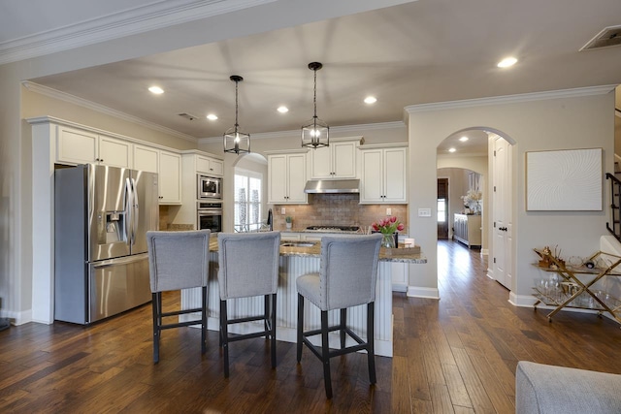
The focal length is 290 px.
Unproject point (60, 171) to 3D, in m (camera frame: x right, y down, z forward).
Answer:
(-2.78, -0.40, 3.21)

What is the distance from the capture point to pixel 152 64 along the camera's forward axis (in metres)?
2.81

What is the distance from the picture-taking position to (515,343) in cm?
269

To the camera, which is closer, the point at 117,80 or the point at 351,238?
the point at 351,238

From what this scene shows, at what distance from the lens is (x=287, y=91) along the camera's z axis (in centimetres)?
355

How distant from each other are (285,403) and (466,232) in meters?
8.89

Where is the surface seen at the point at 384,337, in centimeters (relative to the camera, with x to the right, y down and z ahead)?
(64, 112, 248)

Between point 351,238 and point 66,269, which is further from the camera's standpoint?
point 66,269

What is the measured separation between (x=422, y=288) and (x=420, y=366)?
1.87 meters

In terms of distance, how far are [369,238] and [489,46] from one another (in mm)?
2040

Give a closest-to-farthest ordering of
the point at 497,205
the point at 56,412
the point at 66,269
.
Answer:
the point at 56,412, the point at 66,269, the point at 497,205

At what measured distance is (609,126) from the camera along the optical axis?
3426mm

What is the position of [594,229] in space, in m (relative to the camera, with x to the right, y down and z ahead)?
(3.43, 0.27, 3.50)

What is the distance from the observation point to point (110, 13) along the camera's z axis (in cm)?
258

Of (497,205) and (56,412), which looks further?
(497,205)

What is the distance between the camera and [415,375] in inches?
86.4

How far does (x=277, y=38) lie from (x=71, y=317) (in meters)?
3.59

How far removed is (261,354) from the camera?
8.25ft

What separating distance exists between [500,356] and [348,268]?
166 centimetres

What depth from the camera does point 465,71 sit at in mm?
2982

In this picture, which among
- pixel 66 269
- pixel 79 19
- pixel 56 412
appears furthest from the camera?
pixel 66 269

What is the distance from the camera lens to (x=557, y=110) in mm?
3578

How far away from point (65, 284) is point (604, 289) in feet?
20.4
